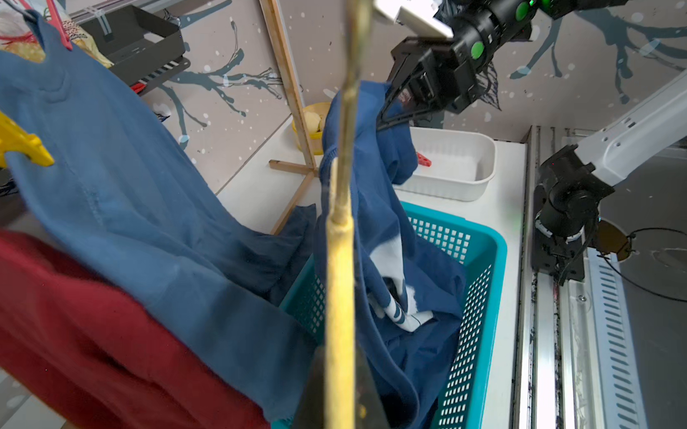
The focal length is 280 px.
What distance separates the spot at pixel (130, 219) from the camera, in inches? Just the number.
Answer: 6.7
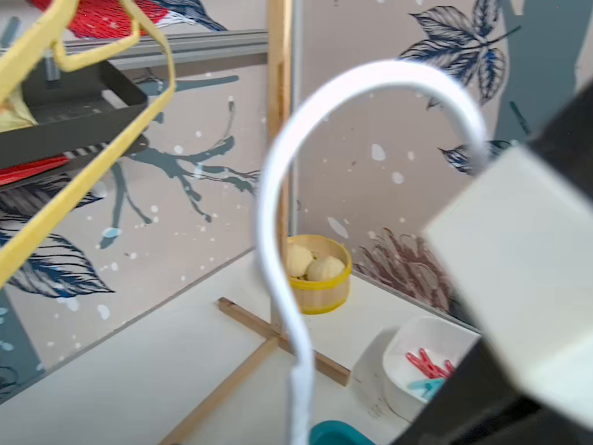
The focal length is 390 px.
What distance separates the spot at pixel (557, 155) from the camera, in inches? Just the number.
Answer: 2.2
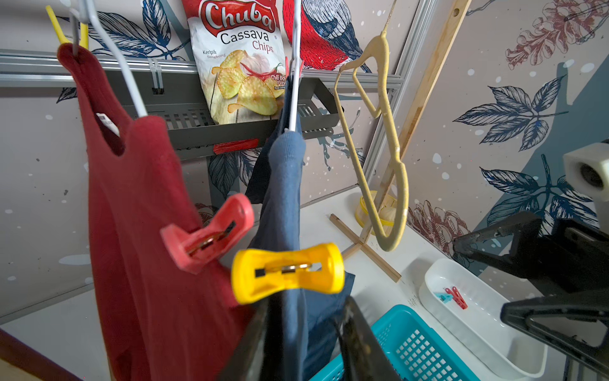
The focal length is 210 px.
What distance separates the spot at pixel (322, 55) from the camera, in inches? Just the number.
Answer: 22.5
